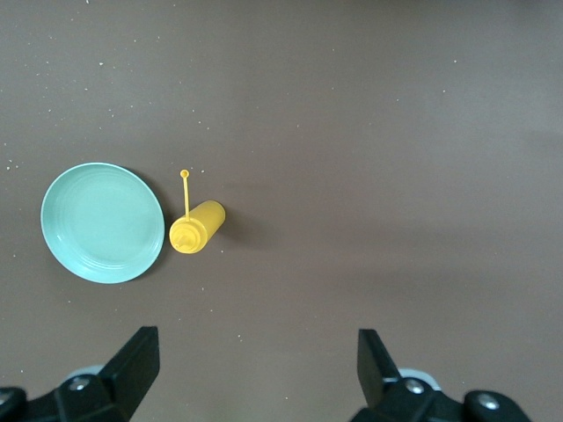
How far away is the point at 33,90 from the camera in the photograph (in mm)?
528

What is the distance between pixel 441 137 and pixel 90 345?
70.3 cm

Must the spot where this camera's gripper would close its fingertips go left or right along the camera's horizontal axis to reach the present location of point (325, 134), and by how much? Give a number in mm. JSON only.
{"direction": "right", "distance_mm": 78}

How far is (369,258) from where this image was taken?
22.66 inches

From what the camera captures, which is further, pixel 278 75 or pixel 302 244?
pixel 302 244

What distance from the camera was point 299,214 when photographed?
56.2 centimetres

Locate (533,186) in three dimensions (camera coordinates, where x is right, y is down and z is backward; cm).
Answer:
(41.0, -4.2, -55.4)

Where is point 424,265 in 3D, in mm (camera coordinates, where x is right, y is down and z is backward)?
(240, 90, -578)

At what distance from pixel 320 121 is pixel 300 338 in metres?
0.375

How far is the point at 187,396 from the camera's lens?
2.054ft

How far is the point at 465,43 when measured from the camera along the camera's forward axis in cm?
51.4

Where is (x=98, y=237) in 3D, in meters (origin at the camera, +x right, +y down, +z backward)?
(-0.308, 0.042, -0.565)

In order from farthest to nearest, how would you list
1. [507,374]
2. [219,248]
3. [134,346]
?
[507,374], [219,248], [134,346]

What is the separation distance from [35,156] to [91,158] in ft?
0.303

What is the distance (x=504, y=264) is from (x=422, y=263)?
0.142 m

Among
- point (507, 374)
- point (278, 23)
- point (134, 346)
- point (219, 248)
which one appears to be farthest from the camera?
point (507, 374)

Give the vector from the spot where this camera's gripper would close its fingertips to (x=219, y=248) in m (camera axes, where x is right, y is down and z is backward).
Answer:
(-0.097, 0.001, -0.410)

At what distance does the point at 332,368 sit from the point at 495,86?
54.4cm

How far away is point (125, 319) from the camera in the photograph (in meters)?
0.598

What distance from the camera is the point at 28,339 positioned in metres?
0.606

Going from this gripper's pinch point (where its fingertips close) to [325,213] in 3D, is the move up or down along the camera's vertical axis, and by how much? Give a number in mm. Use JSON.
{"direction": "up", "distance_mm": 59}

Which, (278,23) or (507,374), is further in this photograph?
(507,374)

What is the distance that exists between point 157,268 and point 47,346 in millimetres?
257

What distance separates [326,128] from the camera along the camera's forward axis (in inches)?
21.16

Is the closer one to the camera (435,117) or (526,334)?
(435,117)

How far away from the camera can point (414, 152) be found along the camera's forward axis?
1.785 feet

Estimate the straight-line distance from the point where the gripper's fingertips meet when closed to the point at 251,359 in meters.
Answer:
0.494
